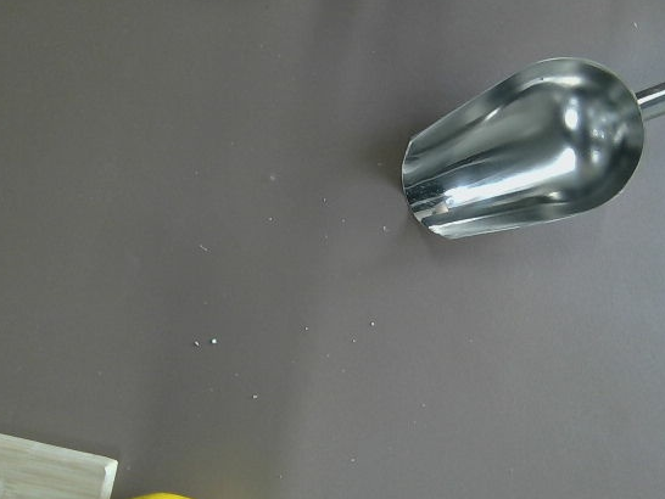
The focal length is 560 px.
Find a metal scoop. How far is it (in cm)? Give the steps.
Pixel: (524, 151)
Endpoints: (553, 58), (619, 190)
Apparent size = sqrt((619 - 553)**2 + (190 - 58)**2) = 148 px
Actual size ~ 9.1 cm
Distance from the camera = focal length * actual size / apparent size = 560 * 9.1 / 148 = 34.4 cm
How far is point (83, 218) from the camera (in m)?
0.366
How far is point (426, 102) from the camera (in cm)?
38.3
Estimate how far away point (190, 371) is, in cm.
36.0
